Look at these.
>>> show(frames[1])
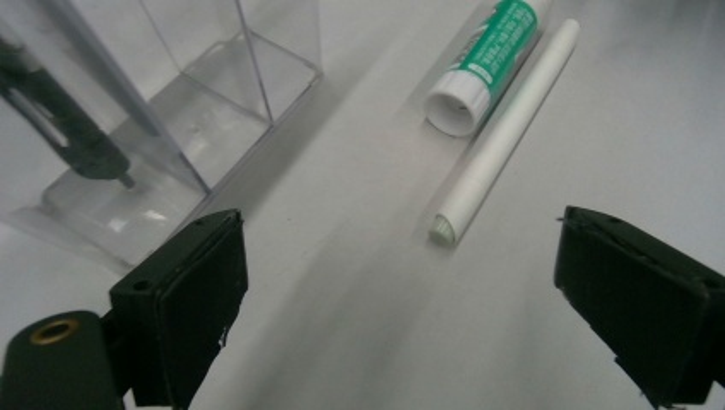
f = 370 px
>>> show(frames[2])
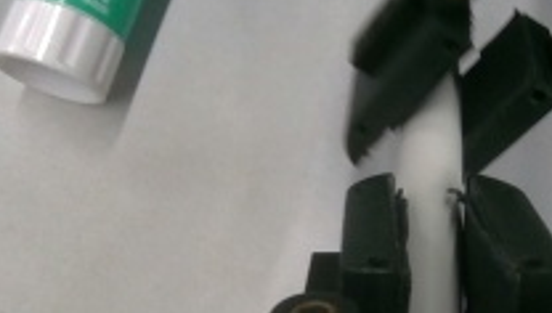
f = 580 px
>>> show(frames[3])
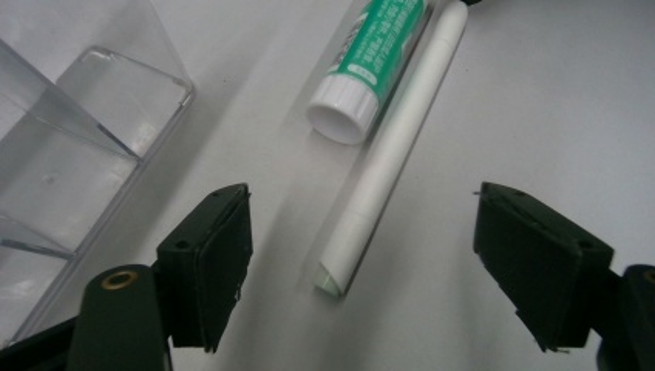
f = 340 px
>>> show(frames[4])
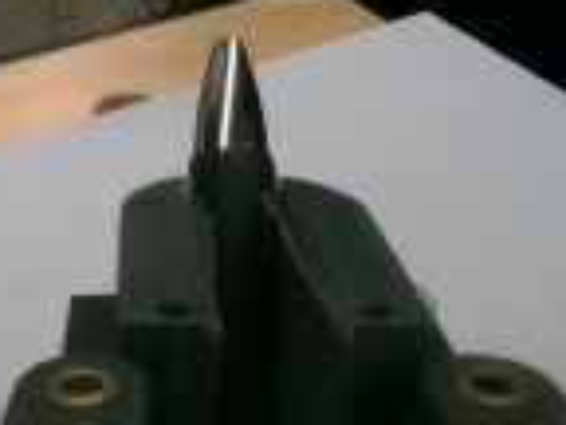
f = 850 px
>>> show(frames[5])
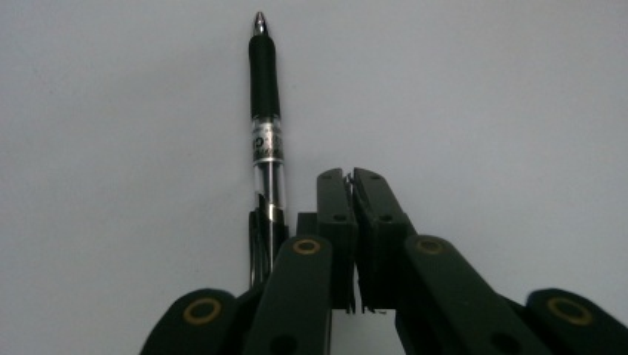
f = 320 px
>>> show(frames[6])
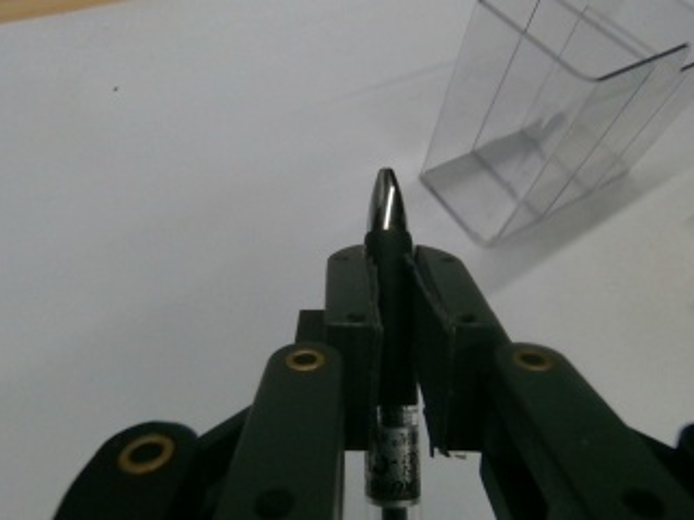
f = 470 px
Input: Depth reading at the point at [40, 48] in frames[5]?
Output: Close to 13.7 centimeters.
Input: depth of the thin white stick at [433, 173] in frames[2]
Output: Depth: 9.2 centimeters.
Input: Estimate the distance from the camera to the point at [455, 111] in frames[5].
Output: It's 14.0 centimeters away.
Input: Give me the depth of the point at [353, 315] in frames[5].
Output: Maybe 11.1 centimeters.
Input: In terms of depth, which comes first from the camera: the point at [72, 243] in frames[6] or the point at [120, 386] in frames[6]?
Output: That's the point at [120, 386] in frames[6].
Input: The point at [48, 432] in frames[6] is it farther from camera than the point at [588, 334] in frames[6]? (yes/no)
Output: no
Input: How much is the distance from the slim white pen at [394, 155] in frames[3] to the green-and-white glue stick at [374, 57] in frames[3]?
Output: Close to 3.8 centimeters.
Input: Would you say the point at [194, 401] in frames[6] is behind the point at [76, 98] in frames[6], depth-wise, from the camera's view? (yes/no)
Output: no
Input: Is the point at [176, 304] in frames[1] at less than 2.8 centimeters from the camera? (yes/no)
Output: no
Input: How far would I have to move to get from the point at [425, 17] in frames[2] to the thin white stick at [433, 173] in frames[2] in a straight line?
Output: Approximately 2.5 centimeters.
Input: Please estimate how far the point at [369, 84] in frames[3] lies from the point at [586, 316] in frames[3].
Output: Roughly 9.4 centimeters in a straight line.
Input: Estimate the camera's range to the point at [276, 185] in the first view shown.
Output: Somewhere near 15.7 centimeters.
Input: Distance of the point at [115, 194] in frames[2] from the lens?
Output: Looks like 15.2 centimeters.
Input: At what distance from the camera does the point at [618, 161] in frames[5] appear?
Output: Close to 13.8 centimeters.
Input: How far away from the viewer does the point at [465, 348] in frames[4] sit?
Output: Roughly 39.4 centimeters from the viewpoint.
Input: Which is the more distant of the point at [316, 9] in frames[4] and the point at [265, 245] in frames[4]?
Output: The more distant is the point at [316, 9] in frames[4].
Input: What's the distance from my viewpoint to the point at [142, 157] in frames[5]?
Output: About 12.6 centimeters from the camera.
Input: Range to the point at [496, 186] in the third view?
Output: 8.9 centimeters from the camera.
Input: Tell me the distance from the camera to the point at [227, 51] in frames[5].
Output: The camera is 14.2 centimeters from the point at [227, 51] in frames[5].
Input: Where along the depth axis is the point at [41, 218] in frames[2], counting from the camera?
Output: The point at [41, 218] in frames[2] sits about 14.9 centimeters away.
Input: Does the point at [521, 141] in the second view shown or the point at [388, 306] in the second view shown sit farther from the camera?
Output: It would be the point at [521, 141] in the second view shown.
